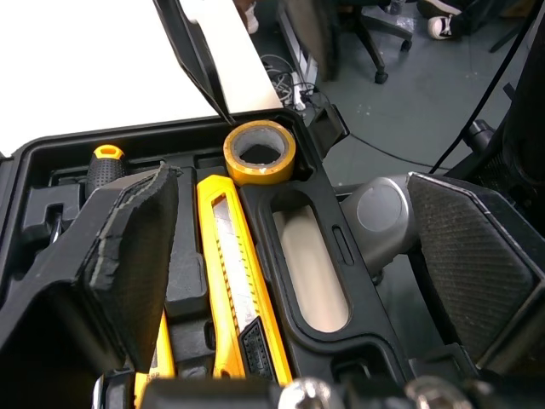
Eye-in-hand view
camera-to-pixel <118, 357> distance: 6 centimetres.
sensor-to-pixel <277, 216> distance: 22 centimetres.
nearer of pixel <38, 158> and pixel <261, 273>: Pixel <261, 273>.
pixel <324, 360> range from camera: 16 centimetres.
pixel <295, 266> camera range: 20 centimetres.
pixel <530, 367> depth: 6 centimetres.
